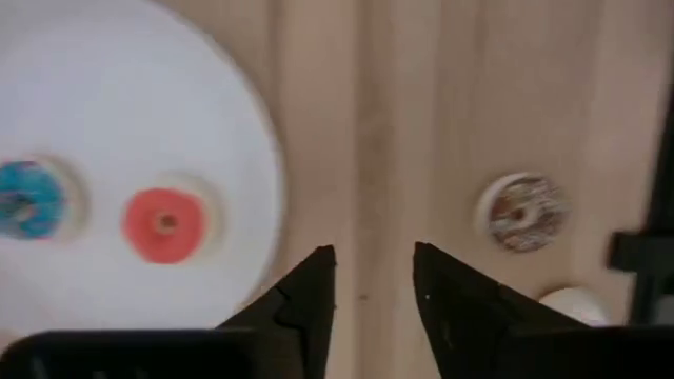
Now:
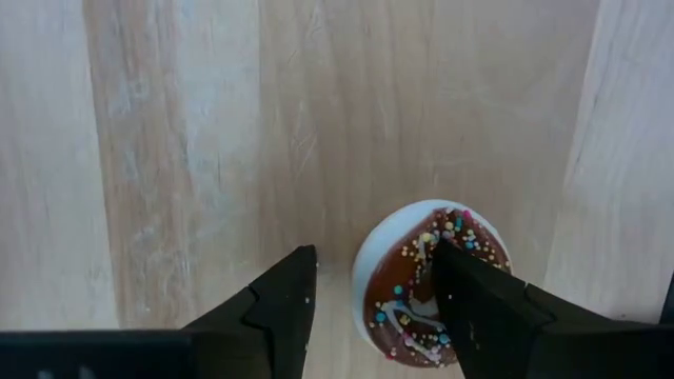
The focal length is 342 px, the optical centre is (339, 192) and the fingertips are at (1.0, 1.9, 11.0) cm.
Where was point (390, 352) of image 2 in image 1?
[502, 241]
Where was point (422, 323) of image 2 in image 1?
[517, 230]
